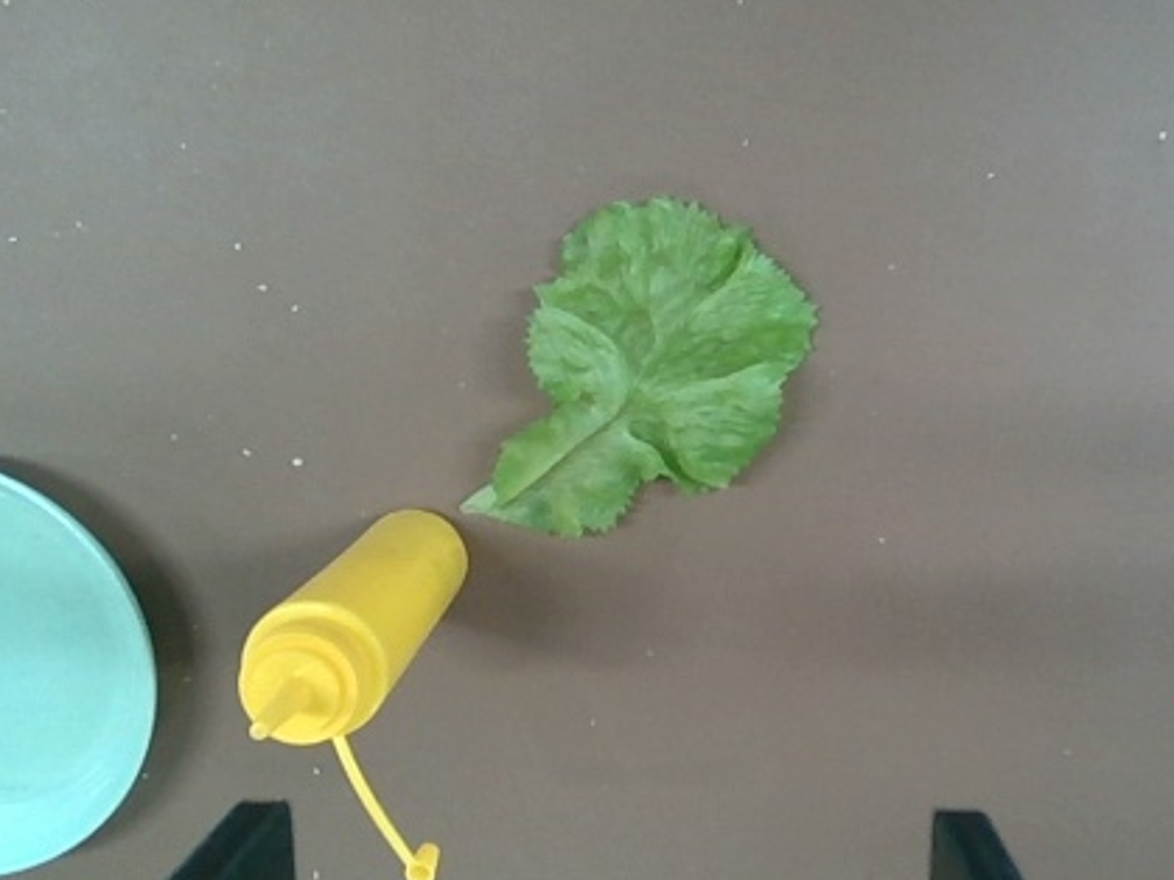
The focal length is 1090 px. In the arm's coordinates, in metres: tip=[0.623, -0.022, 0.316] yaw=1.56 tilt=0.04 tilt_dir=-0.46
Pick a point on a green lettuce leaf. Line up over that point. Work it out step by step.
Green lettuce leaf: pixel (671, 329)
Where the gripper would land: (675, 468)
Offset right in the picture: about -0.002 m
Offset up in the picture: about 0.058 m
Picture right, in the arm's axes = (cos(yaw), sin(yaw)) = (cos(1.56), sin(1.56)) = (0.011, 1.000)
Picture up, in the arm's axes = (-sin(yaw), cos(yaw)) = (-1.000, 0.011)
Move = offset right * picture right + offset up * picture up = -0.002 * (0.011, 1.000) + 0.058 * (-1.000, 0.011) = (-0.058, -0.001) m
New position = tip + move = (0.623, -0.022) + (-0.058, -0.001) = (0.565, -0.023) m
Distance to move = sqrt((-0.058)^2 + (-0.001)^2) = 0.058 m
Already lined up (within 0.02 m)? 0.058 >= 0.02, so no
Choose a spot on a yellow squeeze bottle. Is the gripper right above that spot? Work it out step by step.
Yellow squeeze bottle: pixel (329, 651)
Where the gripper would land: (675, 468)
Offset right in the picture: about -0.106 m
Offset up in the picture: about -0.034 m
Picture right, in the arm's axes = (cos(yaw), sin(yaw)) = (cos(1.56), sin(1.56)) = (0.011, 1.000)
Picture up, in the arm's axes = (-sin(yaw), cos(yaw)) = (-1.000, 0.011)
Move = offset right * picture right + offset up * picture up = -0.106 * (0.011, 1.000) + (-0.034) * (-1.000, 0.011) = (0.033, -0.106) m
New position = tip + move = (0.623, -0.022) + (0.033, -0.106) = (0.656, -0.128) m
Distance to move = sqrt(0.033^2 + (-0.106)^2) = 0.111 m
Lined up (within 0.02 m)? 0.111 >= 0.02, so no
